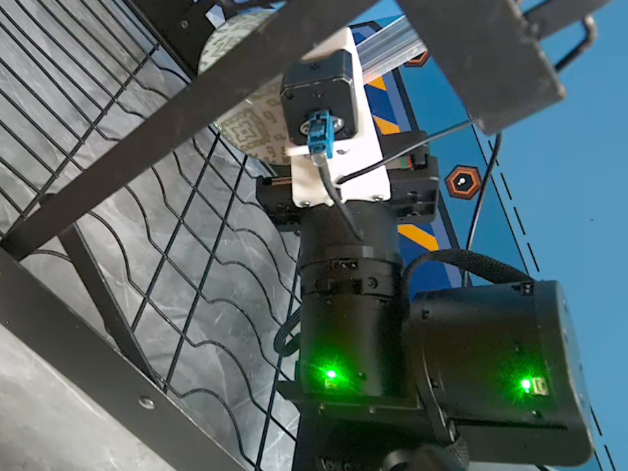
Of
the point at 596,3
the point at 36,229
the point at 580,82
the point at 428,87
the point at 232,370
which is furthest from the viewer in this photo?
the point at 428,87

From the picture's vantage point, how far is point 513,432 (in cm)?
24.7

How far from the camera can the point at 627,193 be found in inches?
25.43

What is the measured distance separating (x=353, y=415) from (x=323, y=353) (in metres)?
0.035

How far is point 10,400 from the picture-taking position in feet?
0.725

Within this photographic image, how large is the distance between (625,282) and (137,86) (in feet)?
1.900

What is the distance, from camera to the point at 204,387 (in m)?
0.344

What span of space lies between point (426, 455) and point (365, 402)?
16.3 centimetres

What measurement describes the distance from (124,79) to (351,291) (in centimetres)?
23.8

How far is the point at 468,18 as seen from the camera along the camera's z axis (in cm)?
11.0

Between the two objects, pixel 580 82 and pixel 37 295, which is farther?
pixel 580 82

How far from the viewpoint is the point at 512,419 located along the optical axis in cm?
24.3

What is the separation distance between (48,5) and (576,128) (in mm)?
617

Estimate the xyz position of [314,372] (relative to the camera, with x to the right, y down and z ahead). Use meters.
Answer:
(-0.003, 0.069, 0.271)

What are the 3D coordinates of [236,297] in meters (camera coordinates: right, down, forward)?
(-0.068, 0.049, 0.399)

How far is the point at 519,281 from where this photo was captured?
0.257m

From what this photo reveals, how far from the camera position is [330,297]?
0.277 meters

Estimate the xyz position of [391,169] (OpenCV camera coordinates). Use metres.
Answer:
(0.040, -0.036, 0.287)

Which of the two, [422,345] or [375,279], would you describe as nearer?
[422,345]

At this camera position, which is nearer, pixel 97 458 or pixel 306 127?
pixel 306 127

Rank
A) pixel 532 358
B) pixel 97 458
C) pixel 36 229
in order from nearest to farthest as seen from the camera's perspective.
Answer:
pixel 36 229 → pixel 532 358 → pixel 97 458

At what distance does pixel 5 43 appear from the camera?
26.4cm

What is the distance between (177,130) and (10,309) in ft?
0.433
